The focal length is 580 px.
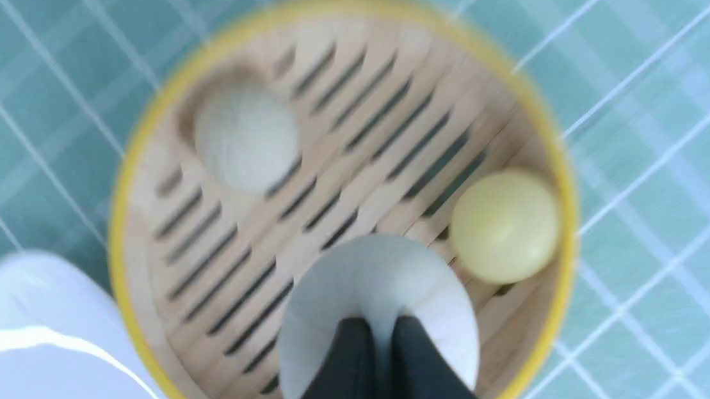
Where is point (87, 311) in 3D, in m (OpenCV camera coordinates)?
(-0.151, 0.063, 0.328)

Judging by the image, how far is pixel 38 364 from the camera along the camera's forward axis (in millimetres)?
334

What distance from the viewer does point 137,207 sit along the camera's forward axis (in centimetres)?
29.8

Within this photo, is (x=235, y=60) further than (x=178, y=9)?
No

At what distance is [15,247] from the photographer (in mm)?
350

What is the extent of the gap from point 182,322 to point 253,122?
0.372 ft

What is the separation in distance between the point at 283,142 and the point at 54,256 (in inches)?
5.66

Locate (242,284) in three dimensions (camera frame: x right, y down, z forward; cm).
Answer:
(-6.1, 4.6, 31.4)

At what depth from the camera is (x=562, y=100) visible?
354mm

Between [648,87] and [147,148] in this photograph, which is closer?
[147,148]

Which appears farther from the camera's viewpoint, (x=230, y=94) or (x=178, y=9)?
(x=178, y=9)

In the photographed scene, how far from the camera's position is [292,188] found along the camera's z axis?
0.323 meters

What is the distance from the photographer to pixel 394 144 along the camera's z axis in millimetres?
325

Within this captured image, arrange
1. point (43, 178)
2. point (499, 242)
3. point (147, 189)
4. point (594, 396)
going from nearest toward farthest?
point (499, 242)
point (147, 189)
point (594, 396)
point (43, 178)

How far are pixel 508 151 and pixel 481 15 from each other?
0.336ft

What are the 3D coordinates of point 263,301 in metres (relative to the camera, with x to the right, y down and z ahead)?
(-0.049, 0.055, 0.313)

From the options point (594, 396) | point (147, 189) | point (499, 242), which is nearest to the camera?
point (499, 242)

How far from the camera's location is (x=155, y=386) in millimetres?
324

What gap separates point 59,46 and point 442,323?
34.4cm

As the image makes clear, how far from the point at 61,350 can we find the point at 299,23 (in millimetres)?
228

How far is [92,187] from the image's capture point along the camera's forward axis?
1.163ft

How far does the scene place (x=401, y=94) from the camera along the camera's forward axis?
330 mm

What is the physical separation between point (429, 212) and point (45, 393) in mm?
242
